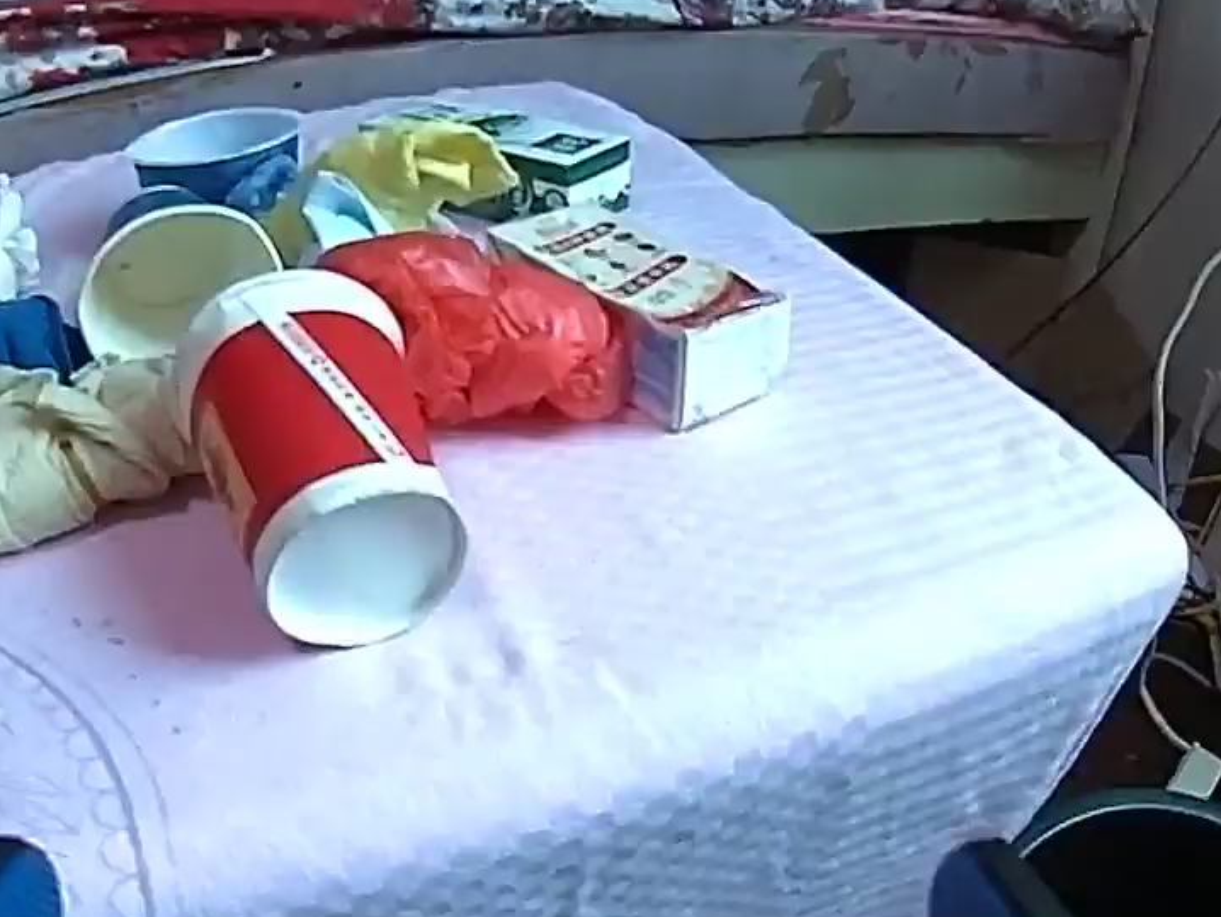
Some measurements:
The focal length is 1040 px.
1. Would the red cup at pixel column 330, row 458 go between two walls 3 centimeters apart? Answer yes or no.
no
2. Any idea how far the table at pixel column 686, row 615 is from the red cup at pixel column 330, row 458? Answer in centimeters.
9.9 centimeters
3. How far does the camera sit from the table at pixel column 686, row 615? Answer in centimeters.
26.3 centimeters
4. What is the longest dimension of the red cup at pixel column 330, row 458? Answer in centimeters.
10.2 centimeters
